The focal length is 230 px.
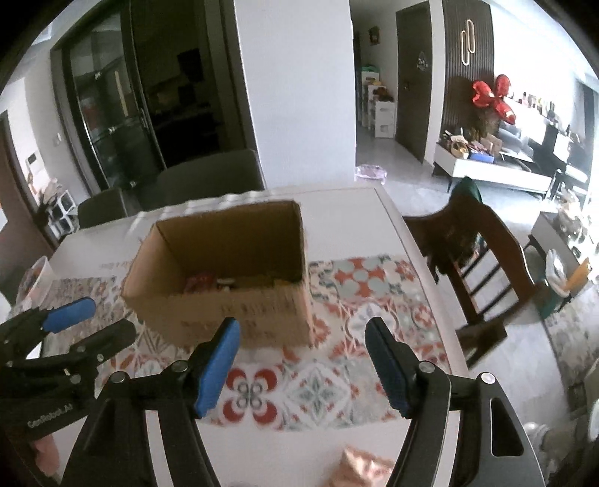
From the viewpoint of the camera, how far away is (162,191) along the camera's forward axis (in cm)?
63.6

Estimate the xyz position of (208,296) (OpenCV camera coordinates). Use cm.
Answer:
(-9.1, 3.7, 20.7)

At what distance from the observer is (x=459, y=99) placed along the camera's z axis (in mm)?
1461

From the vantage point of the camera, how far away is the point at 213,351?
88mm

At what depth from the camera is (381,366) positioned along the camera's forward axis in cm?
9.1

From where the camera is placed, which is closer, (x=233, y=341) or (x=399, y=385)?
(x=399, y=385)

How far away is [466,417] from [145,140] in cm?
184.3

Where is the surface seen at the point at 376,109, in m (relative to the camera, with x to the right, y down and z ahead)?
(1.054, -2.122, 2.691)

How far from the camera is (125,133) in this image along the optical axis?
1.108m

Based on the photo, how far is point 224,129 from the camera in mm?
1305

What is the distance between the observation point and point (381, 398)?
0.248m

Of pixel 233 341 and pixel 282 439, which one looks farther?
pixel 282 439

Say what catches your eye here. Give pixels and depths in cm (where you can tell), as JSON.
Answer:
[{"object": "crinkled pinkish wrapper", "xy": [365, 466]}, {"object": "cardboard box", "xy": [233, 312]}, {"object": "dark wooden chair", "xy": [476, 262], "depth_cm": 43.4}]

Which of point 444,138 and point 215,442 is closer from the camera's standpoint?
point 215,442

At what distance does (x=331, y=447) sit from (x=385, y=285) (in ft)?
0.880

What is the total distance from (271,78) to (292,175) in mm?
626

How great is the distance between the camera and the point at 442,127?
5.677 ft

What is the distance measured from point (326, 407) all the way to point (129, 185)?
78.36 inches
